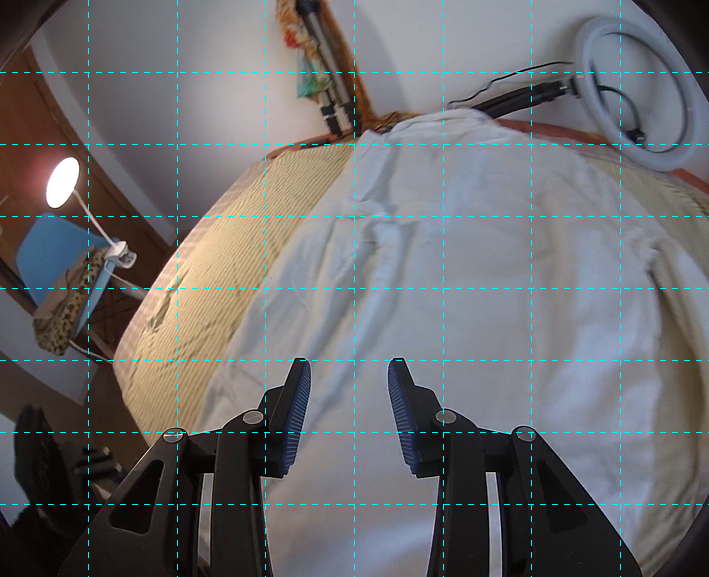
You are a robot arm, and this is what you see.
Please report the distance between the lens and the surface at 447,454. 6.0 centimeters
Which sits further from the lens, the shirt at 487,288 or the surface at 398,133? The surface at 398,133
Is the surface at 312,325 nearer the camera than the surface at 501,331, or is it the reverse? The surface at 501,331
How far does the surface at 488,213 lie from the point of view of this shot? 22.2 centimeters
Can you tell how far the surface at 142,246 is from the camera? 124.3 centimeters
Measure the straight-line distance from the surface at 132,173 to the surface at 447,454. 176.0 centimeters
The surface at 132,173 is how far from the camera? 105.2 centimeters
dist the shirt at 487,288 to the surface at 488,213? 8.7 centimeters
